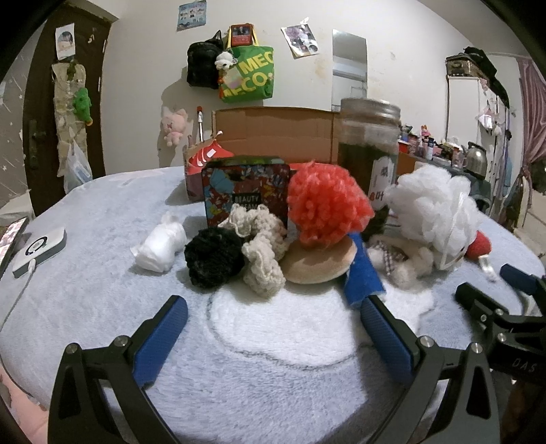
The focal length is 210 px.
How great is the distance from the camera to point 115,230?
18.5 cm

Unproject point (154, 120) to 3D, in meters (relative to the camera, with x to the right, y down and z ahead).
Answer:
(-0.835, -0.817, 1.125)

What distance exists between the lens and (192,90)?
1.072 meters

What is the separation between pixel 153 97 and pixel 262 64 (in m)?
0.785

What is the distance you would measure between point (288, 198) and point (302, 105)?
1425 mm

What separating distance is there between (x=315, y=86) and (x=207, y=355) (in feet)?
5.168

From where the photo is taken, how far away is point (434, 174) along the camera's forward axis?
12.6cm

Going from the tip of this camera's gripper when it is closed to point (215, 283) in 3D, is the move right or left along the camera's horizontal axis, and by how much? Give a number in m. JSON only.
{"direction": "left", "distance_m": 0.035}

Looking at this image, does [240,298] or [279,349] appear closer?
[279,349]

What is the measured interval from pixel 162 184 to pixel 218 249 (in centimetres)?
28.3

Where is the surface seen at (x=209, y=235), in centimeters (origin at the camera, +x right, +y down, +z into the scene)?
(-3.8, -0.1, 12.0)

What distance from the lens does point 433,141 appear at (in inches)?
41.11

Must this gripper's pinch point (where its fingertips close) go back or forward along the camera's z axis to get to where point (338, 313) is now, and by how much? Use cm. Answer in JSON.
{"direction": "back", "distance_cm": 2.1}

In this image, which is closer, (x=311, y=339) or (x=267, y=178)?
(x=311, y=339)

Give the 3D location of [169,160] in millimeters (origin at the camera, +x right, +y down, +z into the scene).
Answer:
(-741, -545, 1292)

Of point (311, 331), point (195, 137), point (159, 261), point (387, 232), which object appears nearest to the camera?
point (311, 331)

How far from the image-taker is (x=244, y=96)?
1033mm

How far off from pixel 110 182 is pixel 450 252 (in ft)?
1.901

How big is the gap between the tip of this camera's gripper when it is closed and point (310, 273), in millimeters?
28

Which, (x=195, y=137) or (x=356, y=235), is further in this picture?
(x=195, y=137)

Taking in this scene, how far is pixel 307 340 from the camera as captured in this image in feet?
0.310

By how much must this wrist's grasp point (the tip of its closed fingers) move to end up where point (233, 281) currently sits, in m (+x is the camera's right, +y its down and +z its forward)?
(-0.026, -0.006, 0.000)

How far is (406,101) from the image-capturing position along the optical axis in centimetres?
122.6

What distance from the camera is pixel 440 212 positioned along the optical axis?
0.365 ft

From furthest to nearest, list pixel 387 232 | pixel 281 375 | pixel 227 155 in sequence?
pixel 227 155 → pixel 387 232 → pixel 281 375

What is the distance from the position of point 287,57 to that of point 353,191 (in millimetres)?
1512

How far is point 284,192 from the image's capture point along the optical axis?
0.537 feet
